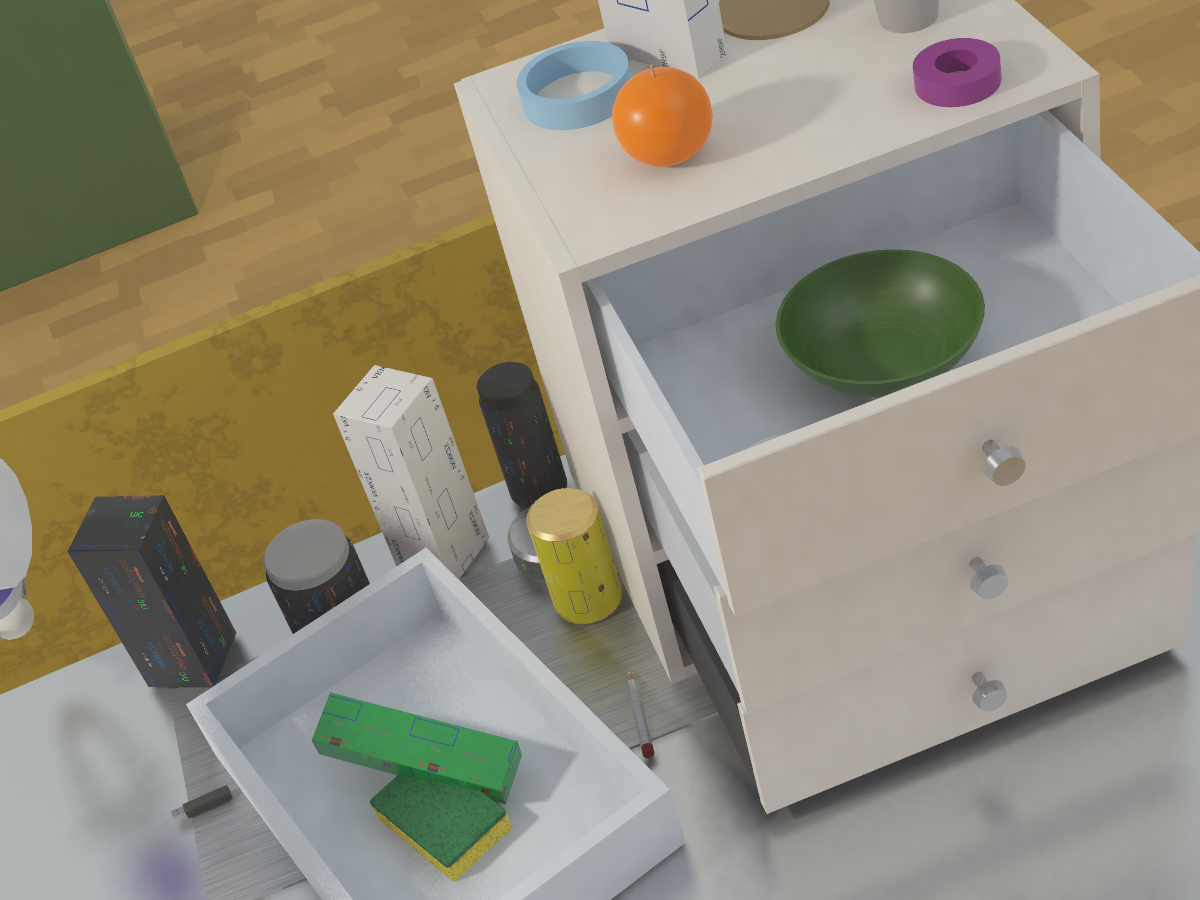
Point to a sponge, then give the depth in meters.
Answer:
(441, 821), 1.478 meters

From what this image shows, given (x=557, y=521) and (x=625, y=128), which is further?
(x=557, y=521)

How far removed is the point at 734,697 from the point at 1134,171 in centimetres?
210.0

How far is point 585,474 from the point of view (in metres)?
1.636

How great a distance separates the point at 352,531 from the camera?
84.87 inches

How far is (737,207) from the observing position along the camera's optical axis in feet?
4.177

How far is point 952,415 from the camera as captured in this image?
1.138 metres

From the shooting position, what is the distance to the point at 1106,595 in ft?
4.585

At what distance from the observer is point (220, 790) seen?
1.573 m

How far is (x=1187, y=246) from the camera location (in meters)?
1.207

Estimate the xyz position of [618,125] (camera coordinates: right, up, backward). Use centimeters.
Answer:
(1.4, 24.0, -130.0)

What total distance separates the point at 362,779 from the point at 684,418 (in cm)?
47.3

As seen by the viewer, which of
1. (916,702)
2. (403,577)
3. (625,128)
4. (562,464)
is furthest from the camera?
(562,464)

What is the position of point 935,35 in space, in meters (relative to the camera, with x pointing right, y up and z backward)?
(0.264, 0.326, -1.384)

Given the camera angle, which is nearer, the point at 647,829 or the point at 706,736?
the point at 647,829

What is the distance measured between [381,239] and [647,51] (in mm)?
2133

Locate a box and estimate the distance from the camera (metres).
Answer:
(153, 590), 1.590 metres

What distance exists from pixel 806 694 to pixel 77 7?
2.527 m

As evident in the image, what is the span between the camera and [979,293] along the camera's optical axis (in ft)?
4.295
